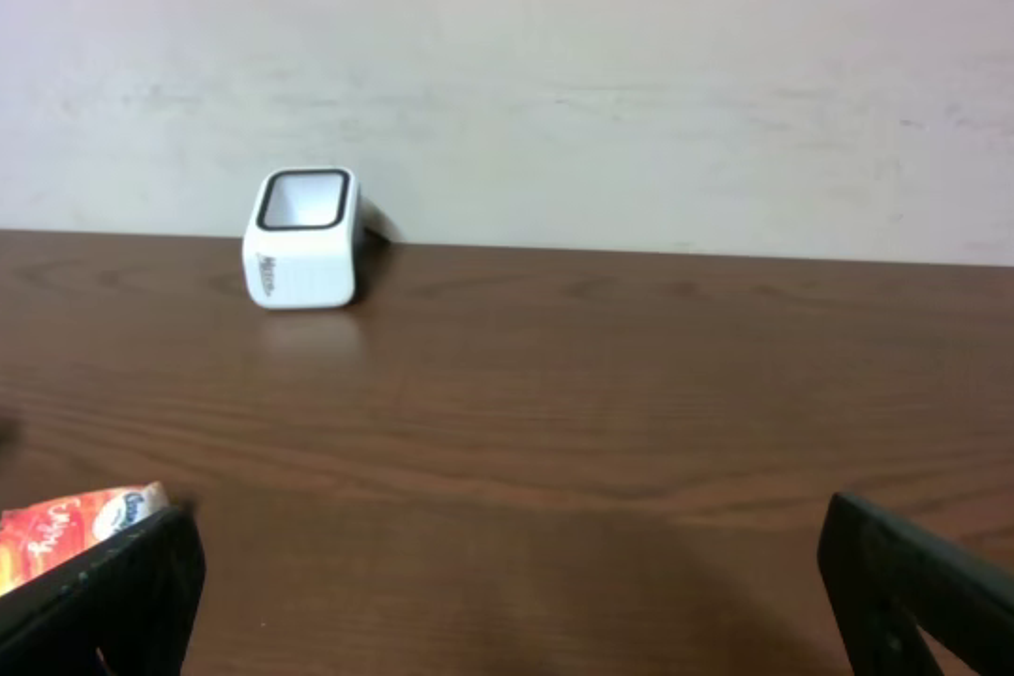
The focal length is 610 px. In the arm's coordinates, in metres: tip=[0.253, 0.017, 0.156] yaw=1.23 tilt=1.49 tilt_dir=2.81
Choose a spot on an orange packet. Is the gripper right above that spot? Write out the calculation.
Orange packet: pixel (47, 532)
Going straight down, the gripper lands: below the image
Error right in the image ≈ -0.210 m
Error up in the image ≈ 0.126 m
Image right, in the arm's axes = (cos(yaw), sin(yaw)) = (cos(1.23), sin(1.23)) = (0.334, 0.942)
Image up, in the arm's axes = (-sin(yaw), cos(yaw)) = (-0.942, 0.334)
Move = error right · image right + error up · image up = -0.210 · (0.334, 0.942) + 0.126 · (-0.942, 0.334) = (-0.189, -0.156) m
Target = tip + move = (0.253, 0.017) + (-0.189, -0.156) = (0.064, -0.139) m
Length of the move = √((-0.189)² + (-0.156)²) = 0.245 m
Lined up (within 0.02 m)? 0.245 ≥ 0.02, so no
